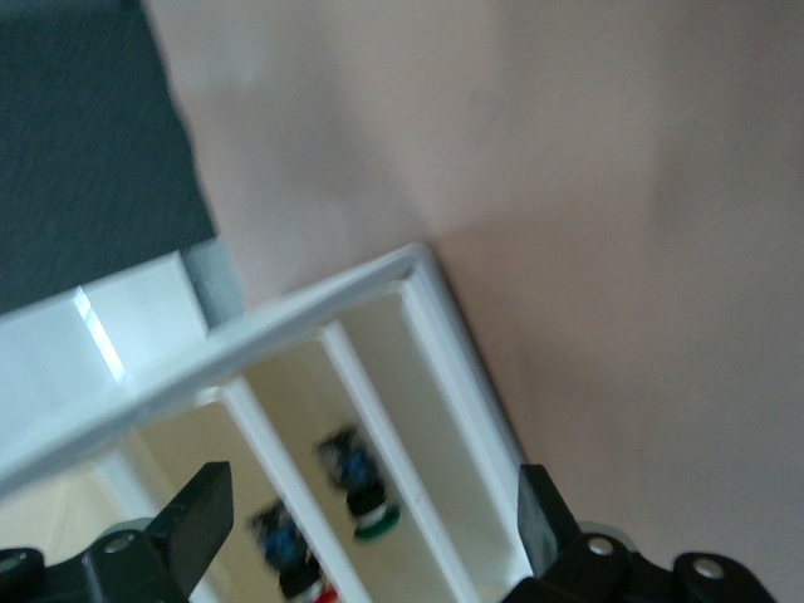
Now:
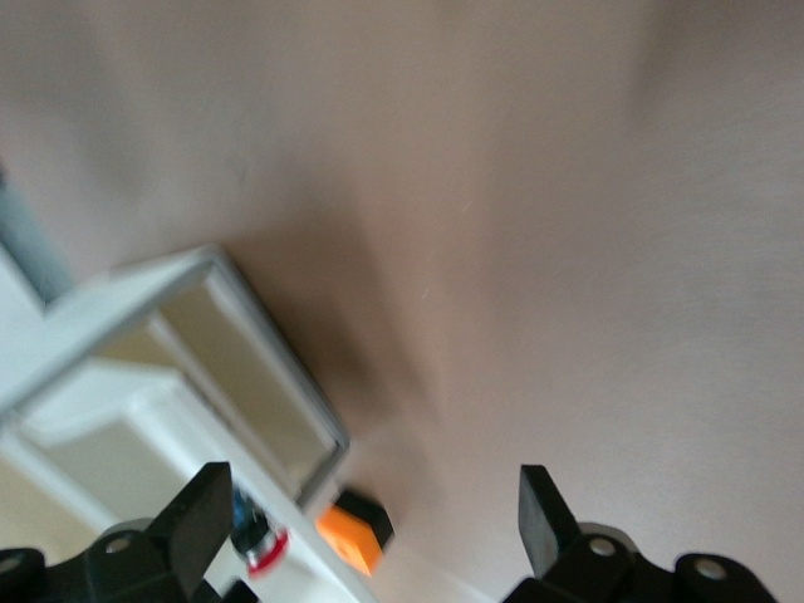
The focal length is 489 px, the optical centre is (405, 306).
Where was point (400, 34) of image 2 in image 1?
out of view
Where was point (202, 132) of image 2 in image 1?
[441, 54]
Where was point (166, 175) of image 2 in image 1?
[373, 145]
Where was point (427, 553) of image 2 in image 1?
out of view
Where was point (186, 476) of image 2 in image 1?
[335, 568]
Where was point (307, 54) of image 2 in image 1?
out of view
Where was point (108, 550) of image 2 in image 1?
on the gripper
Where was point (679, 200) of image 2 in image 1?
out of view
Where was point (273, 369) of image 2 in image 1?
[469, 430]
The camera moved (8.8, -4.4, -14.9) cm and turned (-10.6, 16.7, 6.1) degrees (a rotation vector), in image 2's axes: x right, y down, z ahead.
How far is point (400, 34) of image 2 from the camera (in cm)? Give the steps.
Same point in image 1: out of view, so can't triangulate
Depth ≈ 24.3 cm
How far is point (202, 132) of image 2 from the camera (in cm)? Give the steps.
Same point in image 1: (441, 54)
Lens distortion: small
Without the rotation = (441, 54) rotated by (10.6, -16.7, -6.1) degrees = (254, -80)
Disparity in y = -80 - 132 = -212 px
Pixels from centre = -80 - 306 = -386 px
Depth = (focal length × move down - pixels from centre × move ahead) / disparity = (489 × (-4.4) - (-386) × (-14.9)) / (-212) = (-2151.6 - 5751.4) / (-212) = -7903 / (-212) = 37.3 cm
